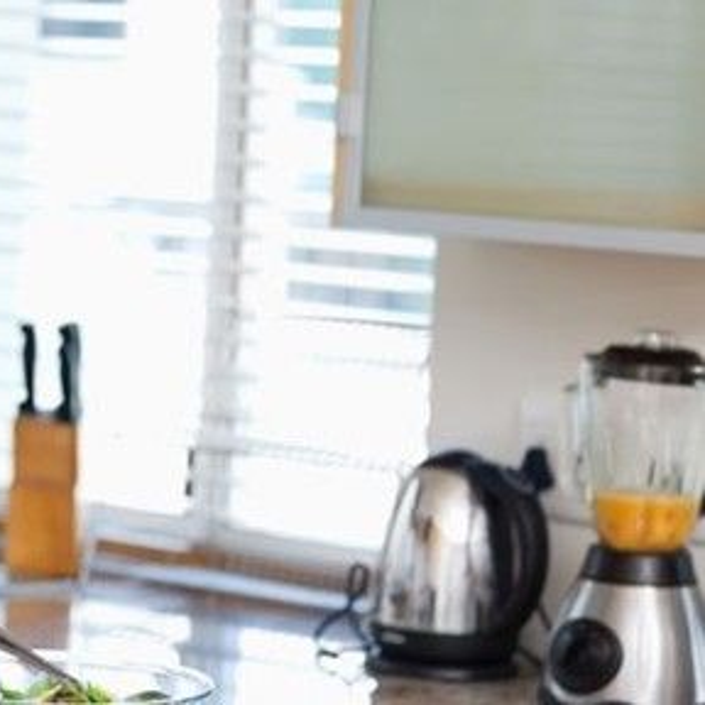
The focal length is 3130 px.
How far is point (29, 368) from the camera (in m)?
4.11
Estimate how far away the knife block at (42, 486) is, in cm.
409.8
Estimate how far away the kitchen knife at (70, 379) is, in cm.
405.9
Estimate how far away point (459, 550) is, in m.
3.55
